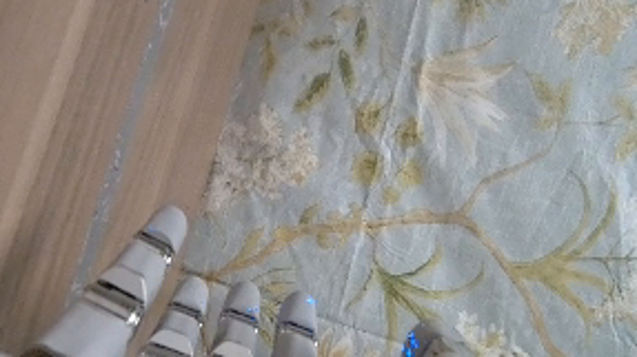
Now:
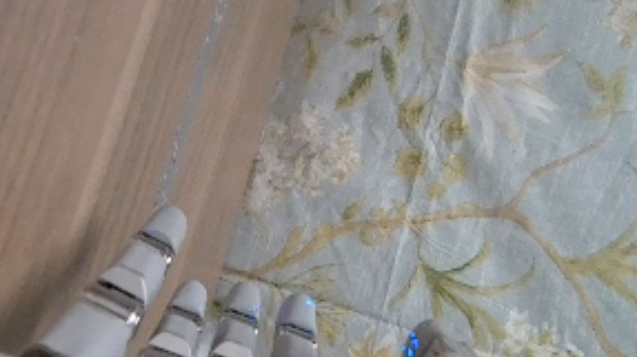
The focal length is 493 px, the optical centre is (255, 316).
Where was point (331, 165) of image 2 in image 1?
[289, 167]
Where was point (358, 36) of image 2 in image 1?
[316, 39]
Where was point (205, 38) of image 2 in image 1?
[147, 44]
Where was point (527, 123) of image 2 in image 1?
[478, 131]
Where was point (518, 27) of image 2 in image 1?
[471, 36]
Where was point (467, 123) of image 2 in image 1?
[421, 129]
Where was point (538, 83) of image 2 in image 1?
[489, 92]
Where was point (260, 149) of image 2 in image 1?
[219, 151]
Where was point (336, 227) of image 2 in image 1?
[293, 230]
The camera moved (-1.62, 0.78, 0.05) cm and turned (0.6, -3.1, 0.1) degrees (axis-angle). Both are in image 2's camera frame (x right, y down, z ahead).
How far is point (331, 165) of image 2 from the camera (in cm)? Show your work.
Match in image 1: (289, 167)
Lens distortion: small, but non-square pixels can throw off triangulation
Depth: about 51.4 cm
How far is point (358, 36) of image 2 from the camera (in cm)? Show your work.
Match in image 1: (316, 39)
Lens distortion: small, but non-square pixels can throw off triangulation
Depth: about 52.1 cm
